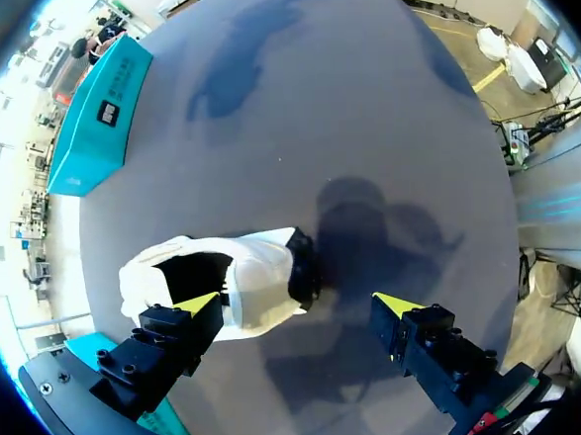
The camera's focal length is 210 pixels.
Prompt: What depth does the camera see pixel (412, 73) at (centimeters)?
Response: Estimated at 20.1 cm.

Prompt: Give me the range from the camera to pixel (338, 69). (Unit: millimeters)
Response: I'd estimate 228 mm.

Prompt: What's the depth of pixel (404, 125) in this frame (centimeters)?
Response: Depth: 20.3 cm.

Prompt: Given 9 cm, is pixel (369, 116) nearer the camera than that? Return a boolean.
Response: False

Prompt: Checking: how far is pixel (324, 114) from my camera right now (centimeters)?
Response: Somewhere near 22.8 cm.

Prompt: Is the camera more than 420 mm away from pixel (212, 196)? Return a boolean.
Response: False

